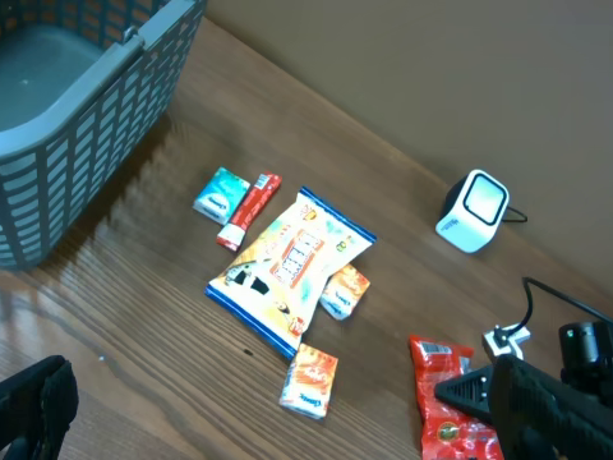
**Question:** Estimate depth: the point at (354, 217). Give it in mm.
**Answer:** 695

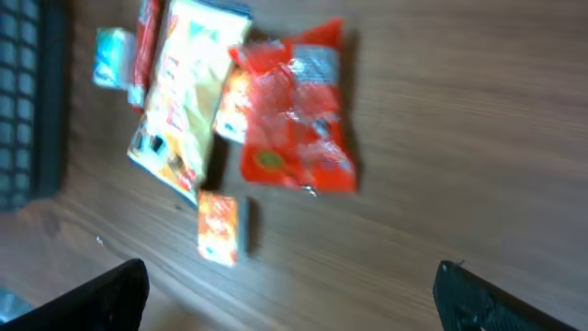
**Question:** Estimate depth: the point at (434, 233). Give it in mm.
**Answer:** 264

